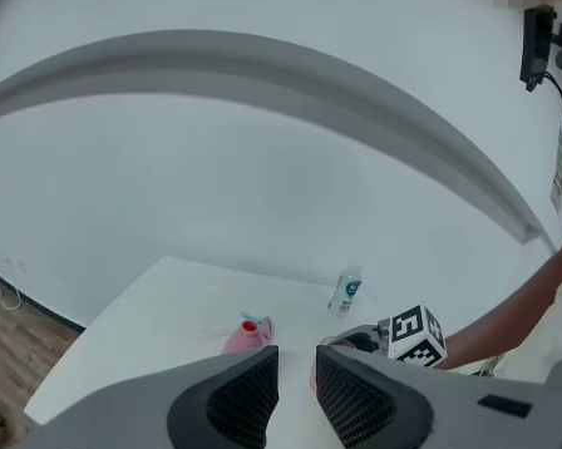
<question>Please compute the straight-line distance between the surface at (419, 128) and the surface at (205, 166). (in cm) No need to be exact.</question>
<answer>82 cm</answer>
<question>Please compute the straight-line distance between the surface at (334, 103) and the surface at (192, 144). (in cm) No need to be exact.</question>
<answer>51 cm</answer>
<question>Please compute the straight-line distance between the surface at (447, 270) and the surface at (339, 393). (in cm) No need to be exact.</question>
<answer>110 cm</answer>
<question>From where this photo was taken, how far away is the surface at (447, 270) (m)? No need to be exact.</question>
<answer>0.76 m</answer>
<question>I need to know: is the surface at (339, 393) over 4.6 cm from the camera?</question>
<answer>yes</answer>
